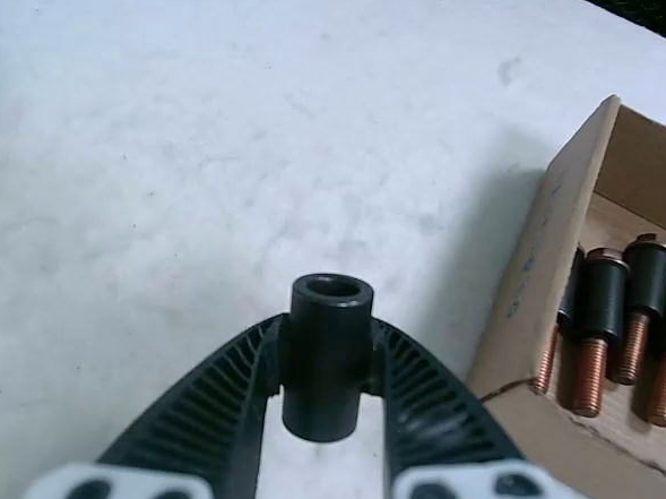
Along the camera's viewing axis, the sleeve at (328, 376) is 12.1 cm out.
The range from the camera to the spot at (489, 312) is 21.5 cm.
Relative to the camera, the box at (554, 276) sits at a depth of 17.3 cm.
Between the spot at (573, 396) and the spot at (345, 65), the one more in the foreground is the spot at (573, 396).
